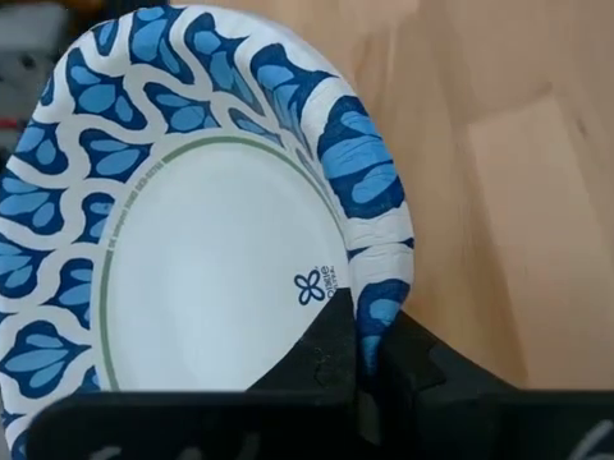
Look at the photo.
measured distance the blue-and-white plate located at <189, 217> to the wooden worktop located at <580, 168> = 16.7 centimeters
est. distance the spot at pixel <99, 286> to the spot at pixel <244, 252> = 6.8 centimeters
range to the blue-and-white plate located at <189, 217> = 16.6 centimeters
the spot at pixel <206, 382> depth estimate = 15.6 centimeters
